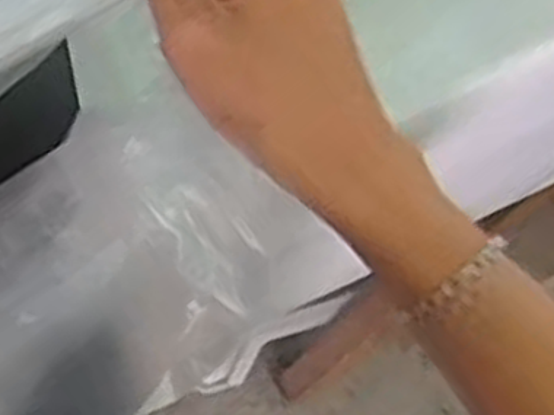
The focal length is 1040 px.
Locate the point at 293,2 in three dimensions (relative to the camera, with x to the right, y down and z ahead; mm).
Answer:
(4, -66, 346)

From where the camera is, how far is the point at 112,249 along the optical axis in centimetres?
37.7

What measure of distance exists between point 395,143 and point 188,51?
0.077m

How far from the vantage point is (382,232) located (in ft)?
1.167

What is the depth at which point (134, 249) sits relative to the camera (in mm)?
376

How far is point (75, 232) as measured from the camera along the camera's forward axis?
1.239 feet

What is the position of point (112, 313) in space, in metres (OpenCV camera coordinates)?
(-0.061, 0.039, 0.379)

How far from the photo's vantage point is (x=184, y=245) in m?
0.369

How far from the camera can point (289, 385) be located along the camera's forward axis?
4.353 feet

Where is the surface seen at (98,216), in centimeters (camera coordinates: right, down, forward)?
(-6.6, 0.3, 37.7)

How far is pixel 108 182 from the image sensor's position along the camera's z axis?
379mm

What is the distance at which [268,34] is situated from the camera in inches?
13.46

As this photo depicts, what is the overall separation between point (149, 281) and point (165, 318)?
15 millimetres

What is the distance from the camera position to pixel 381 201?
0.356m
